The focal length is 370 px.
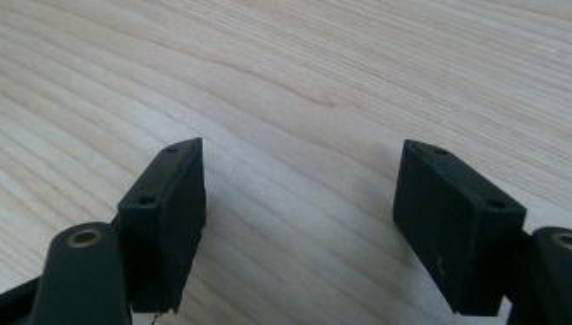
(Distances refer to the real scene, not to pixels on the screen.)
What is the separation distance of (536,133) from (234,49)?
0.107 meters

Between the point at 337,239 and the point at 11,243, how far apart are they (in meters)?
0.091

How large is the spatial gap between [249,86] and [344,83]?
33 mm

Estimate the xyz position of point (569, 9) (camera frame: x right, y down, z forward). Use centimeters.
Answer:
(11.5, -6.2, 15.6)

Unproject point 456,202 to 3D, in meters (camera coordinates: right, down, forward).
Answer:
(0.032, 0.007, 0.072)

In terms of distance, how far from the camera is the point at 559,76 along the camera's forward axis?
13.8cm

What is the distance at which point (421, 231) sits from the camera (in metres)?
0.084

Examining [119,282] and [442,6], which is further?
[442,6]

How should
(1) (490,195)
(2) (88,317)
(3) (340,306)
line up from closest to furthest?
(2) (88,317) < (1) (490,195) < (3) (340,306)

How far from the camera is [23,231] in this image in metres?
0.102

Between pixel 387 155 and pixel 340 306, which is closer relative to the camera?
pixel 340 306

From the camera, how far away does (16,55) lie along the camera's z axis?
132 mm

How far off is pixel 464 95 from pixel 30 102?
0.150 meters

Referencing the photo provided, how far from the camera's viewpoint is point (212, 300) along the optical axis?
0.316 ft

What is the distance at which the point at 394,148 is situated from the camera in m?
0.121

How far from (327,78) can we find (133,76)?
7.0 cm

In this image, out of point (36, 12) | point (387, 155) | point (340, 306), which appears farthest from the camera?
point (36, 12)

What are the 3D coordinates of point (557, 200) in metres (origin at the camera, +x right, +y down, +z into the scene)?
(0.080, 0.011, 0.115)

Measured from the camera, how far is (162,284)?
6.7 centimetres

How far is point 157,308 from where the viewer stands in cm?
6.9

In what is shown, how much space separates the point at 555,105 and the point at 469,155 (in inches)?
1.57

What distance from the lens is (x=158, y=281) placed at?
0.220 ft

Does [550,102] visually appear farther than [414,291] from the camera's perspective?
Yes
